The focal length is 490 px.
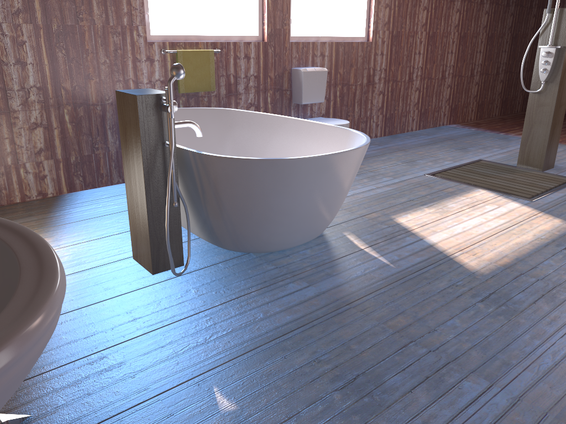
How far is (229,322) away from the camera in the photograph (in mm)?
2225

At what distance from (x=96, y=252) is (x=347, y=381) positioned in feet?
5.81

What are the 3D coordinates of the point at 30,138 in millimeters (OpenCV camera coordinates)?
(-1917, -559, 3716)

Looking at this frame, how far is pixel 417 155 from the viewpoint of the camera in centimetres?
535

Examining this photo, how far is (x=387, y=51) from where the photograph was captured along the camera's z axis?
5968 mm

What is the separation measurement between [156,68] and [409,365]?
331 centimetres

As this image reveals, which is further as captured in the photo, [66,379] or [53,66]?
[53,66]

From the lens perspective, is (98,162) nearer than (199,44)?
Yes

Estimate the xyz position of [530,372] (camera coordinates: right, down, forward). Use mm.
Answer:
(963, 627, 1908)

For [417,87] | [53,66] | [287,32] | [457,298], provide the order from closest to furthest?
[457,298], [53,66], [287,32], [417,87]

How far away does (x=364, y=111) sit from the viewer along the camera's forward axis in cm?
600

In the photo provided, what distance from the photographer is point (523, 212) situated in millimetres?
3648

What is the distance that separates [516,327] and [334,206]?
115 cm

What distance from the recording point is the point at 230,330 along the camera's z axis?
216cm

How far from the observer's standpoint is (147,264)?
2.68 metres

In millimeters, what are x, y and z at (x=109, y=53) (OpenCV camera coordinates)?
(-1385, -1270, 3917)

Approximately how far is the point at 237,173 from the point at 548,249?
1.99 metres

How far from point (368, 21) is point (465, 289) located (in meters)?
4.13

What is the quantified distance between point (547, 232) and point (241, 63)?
9.96ft

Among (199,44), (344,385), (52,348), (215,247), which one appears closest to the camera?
(344,385)

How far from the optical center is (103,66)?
3.91m

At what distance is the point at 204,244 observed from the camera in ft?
9.97
